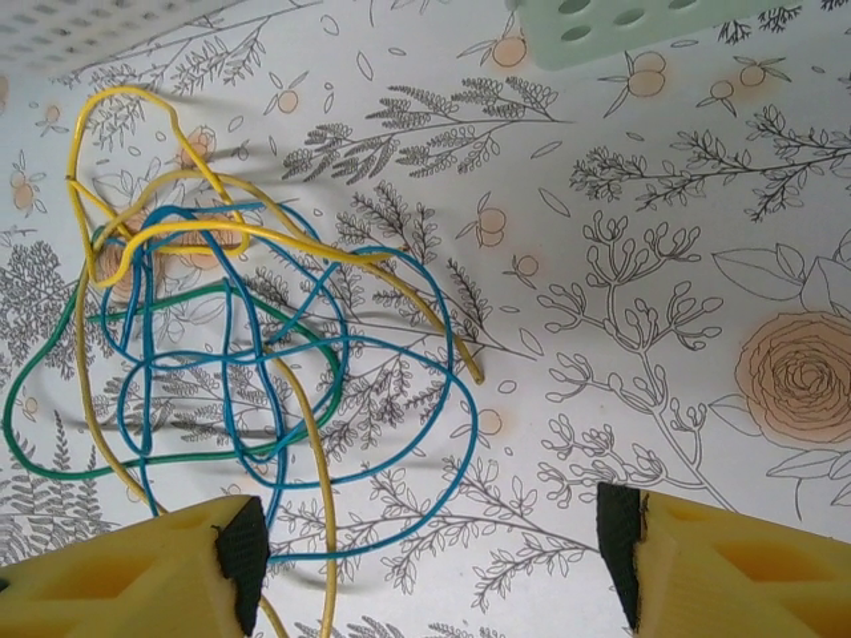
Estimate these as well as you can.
Operator: Determine whether the gripper fingers lie to the left or right of the teal basket at pixel (568, 32) in image coordinates.
Robot: Left
Operator: In the frame, is the white basket at pixel (51, 36) right or left of the jaws?
Robot: Left
